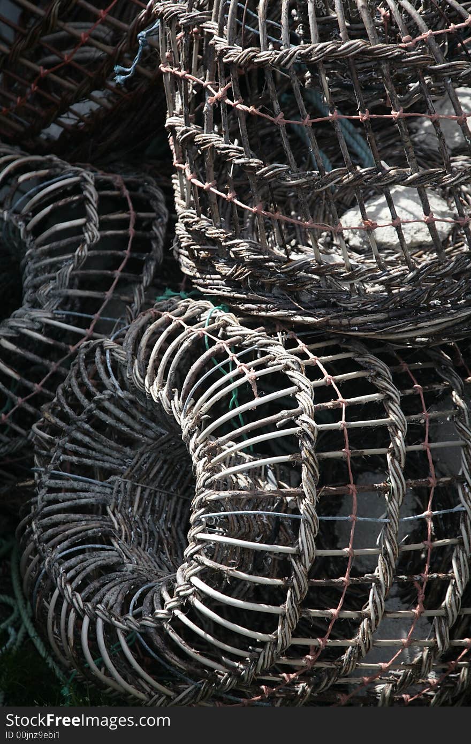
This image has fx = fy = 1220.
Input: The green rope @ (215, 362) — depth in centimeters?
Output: 148cm
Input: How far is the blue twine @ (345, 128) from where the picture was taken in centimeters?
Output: 178cm
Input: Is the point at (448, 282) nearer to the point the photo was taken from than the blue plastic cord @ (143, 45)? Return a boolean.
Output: True
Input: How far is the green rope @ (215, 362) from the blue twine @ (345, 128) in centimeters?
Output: 49cm
